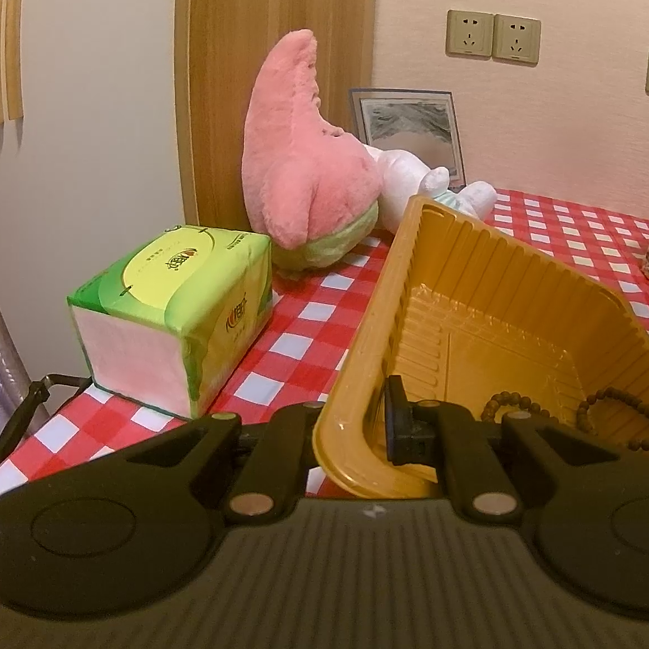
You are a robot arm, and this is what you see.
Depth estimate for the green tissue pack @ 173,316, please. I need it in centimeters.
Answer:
20.9 centimeters
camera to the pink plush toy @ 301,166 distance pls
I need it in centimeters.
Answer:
34.2 centimeters
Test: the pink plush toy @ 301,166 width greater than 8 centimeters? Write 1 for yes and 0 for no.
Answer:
1
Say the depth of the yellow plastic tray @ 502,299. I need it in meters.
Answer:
0.319 meters
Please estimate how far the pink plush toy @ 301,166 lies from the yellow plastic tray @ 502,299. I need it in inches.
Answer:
7.9 inches
